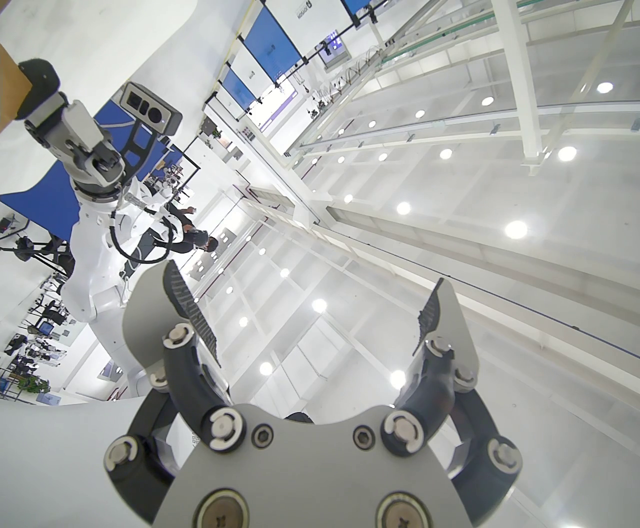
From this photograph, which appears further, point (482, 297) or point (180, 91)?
point (180, 91)

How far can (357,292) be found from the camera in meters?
5.64

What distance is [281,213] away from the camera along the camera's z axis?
8.11 meters

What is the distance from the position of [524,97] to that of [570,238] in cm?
180.4

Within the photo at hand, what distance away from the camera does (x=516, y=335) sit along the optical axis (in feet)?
10.20

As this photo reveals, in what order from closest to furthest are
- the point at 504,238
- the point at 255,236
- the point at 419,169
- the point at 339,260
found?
the point at 504,238 < the point at 419,169 < the point at 339,260 < the point at 255,236

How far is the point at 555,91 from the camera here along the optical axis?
311.7cm

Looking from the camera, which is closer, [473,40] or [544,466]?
[544,466]

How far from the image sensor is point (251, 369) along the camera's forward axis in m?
5.89

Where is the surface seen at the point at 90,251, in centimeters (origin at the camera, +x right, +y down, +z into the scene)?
(-36.3, -3.1, 37.4)

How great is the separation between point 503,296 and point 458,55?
490.5 cm

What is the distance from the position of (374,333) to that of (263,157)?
17.895 ft

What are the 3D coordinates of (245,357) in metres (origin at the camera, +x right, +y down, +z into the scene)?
(-1.747, 2.303, 6.299)

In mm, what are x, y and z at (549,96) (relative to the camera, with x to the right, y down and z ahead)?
(3527, -2583, 3155)

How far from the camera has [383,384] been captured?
13.696ft

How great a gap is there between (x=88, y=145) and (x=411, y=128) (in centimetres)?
577.2

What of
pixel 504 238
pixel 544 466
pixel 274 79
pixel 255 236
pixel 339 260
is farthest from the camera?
pixel 255 236

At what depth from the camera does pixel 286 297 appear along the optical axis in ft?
21.73

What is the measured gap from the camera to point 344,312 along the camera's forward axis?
18.215 ft

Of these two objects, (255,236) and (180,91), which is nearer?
(180,91)

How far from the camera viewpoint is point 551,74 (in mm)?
3269

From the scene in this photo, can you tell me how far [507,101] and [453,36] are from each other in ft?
6.13

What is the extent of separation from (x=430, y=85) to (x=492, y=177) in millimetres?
3342
